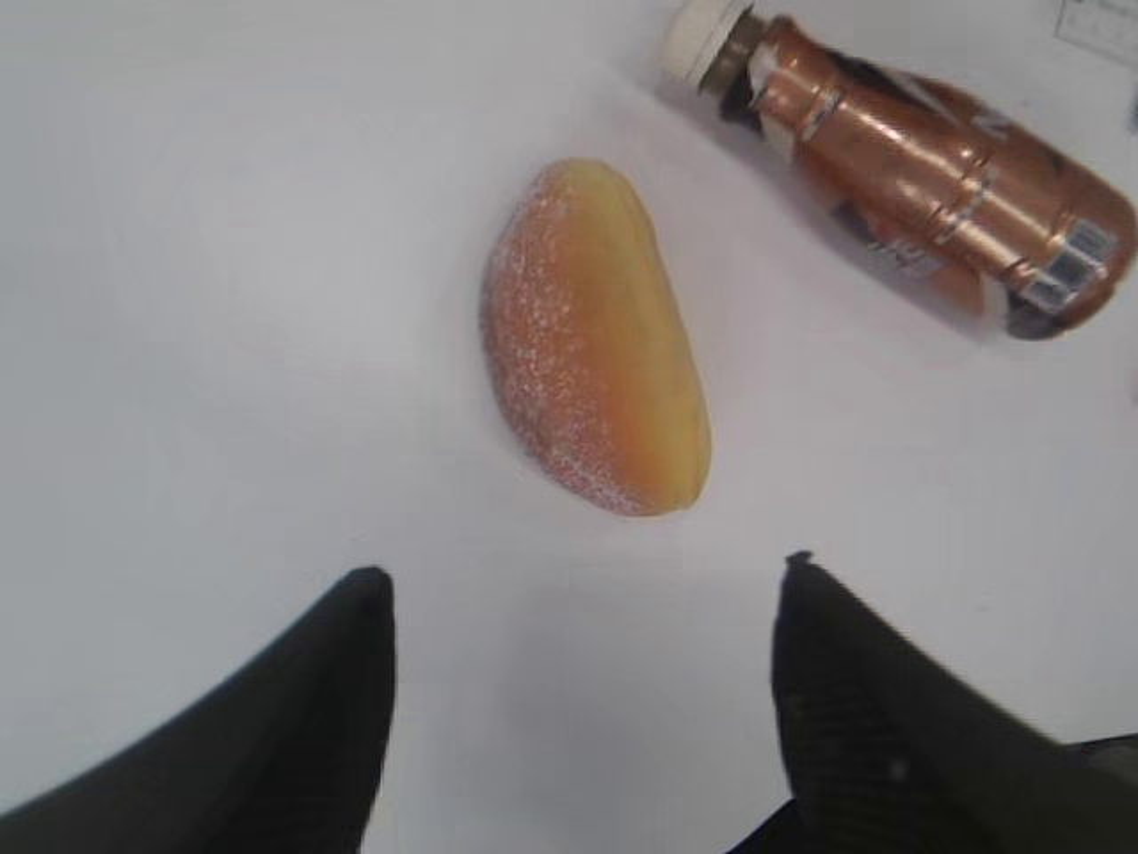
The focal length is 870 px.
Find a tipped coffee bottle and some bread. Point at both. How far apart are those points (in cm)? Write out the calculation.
Tipped coffee bottle: at (925, 164), depth ≈ 27.3 cm
Bread: at (596, 337), depth ≈ 25.0 cm
Offset across the image ≈ 11.6 cm
Depth offset = 27.3 - 25.0 = 2.3 cm
Total distance = sqrt(offset across the image^2 + depth offset^2) = sqrt(11.6^2 + 2.3^2) = 11.8 cm
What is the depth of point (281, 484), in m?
0.301
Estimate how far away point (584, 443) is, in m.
0.254
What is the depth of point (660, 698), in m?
0.314
